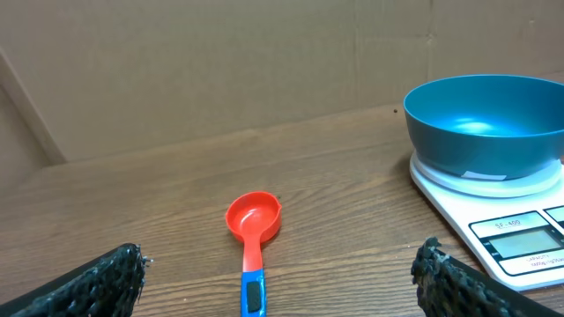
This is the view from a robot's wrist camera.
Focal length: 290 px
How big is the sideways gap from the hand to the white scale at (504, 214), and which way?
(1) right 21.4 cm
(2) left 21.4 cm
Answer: (1) right 21.4 cm
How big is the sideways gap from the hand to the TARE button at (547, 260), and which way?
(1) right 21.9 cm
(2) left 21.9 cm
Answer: (1) right 21.9 cm
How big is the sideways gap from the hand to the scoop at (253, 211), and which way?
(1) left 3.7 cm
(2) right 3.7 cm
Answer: (1) left 3.7 cm
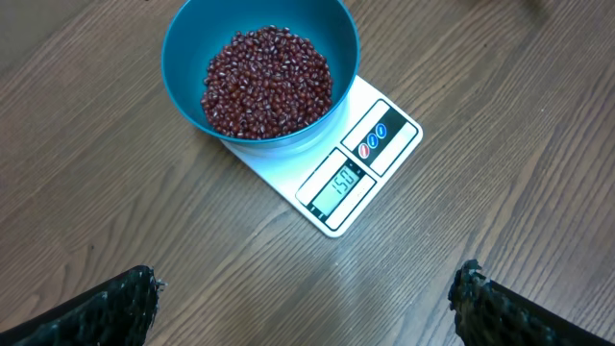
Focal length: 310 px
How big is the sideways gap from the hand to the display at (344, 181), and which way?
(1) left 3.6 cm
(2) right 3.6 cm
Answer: (2) right 3.6 cm
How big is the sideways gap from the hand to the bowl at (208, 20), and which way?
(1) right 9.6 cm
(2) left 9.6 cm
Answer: (2) left 9.6 cm
